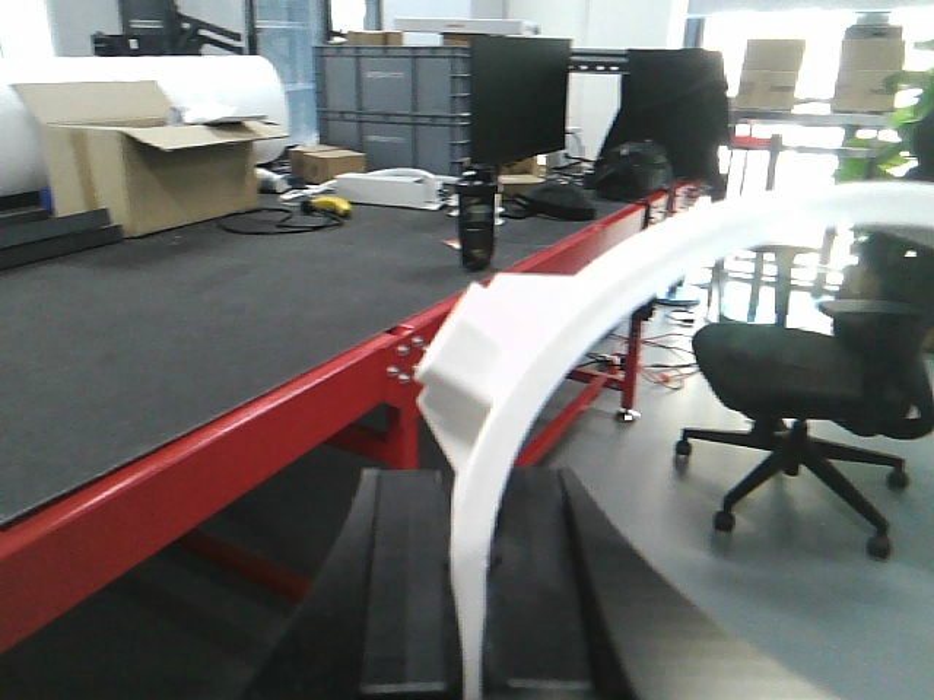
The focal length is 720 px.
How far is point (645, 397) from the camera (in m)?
2.599
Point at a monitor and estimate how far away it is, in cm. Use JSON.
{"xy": [520, 95], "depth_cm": 185.9}
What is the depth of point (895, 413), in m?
1.766
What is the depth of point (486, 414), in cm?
9.8
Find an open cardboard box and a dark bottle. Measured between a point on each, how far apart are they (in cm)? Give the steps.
Open cardboard box: at (145, 168), depth ≈ 162.0 cm
Dark bottle: at (476, 219), depth ≈ 140.3 cm
Difference in the image plane ≈ 74.8 cm
Depth difference = 162.0 - 140.3 = 21.7 cm
Straight-line distance = √(difference in the image plane² + depth difference²) = √(74.8² + 21.7²) = 77.9 cm
